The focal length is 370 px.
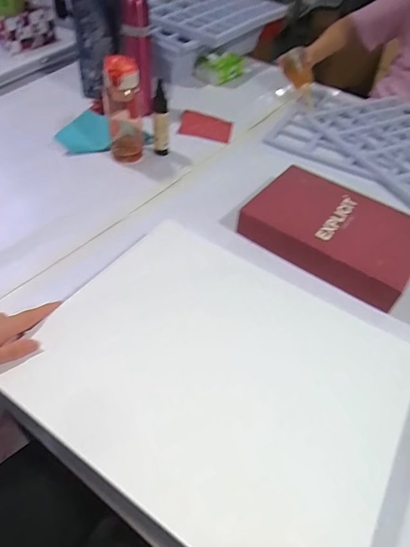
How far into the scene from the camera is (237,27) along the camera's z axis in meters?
1.19

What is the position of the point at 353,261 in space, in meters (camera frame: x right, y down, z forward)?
(0.247, -0.020, 0.622)

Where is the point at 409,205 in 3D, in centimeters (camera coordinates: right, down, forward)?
(46.1, -15.3, 84.5)

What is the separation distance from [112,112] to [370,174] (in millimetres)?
673

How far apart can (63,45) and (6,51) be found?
0.17 m

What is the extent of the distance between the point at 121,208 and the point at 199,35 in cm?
79.0

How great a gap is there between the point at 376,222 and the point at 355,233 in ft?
0.21

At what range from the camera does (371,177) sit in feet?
2.96

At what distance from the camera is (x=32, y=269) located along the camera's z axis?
1.965 feet

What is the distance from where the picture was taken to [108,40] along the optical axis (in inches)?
37.33

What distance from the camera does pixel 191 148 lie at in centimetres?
89.7

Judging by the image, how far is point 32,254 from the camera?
61.2 cm

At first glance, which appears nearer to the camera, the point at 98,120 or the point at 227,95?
the point at 98,120

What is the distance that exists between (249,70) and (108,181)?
803 mm

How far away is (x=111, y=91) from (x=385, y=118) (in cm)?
79.0

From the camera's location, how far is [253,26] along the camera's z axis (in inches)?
48.71

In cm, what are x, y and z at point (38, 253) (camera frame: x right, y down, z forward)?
(-27.5, -3.3, 61.6)

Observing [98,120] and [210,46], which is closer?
[98,120]

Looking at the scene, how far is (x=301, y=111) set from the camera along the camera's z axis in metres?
1.09

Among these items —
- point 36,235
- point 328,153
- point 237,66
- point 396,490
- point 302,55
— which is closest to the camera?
point 396,490

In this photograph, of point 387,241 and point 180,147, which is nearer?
point 387,241

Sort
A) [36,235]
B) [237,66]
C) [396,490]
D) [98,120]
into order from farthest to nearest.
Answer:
[237,66]
[98,120]
[36,235]
[396,490]

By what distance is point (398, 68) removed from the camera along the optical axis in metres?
1.31
